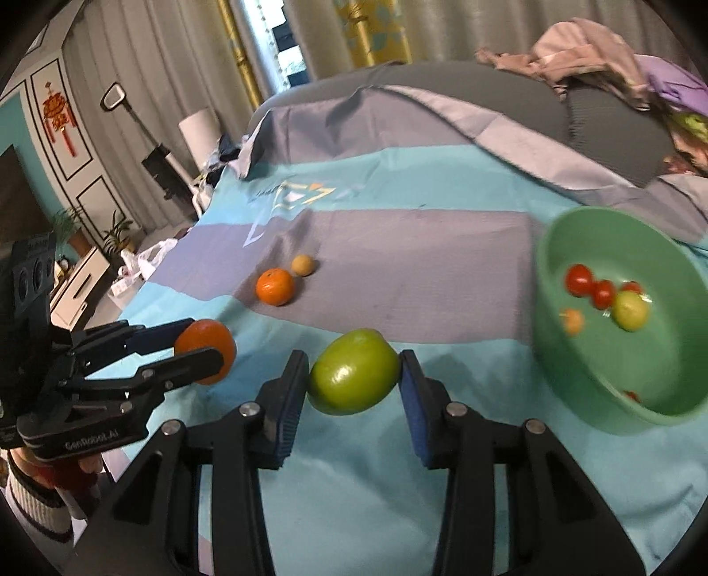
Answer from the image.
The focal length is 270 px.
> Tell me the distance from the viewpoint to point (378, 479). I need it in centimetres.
roughly 13.3cm
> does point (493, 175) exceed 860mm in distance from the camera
no
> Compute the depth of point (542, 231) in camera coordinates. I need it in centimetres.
roughly 23.5cm
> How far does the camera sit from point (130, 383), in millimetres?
roughly 92mm
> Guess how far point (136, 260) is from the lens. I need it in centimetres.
roughly 73.6cm
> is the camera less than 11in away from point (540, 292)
yes
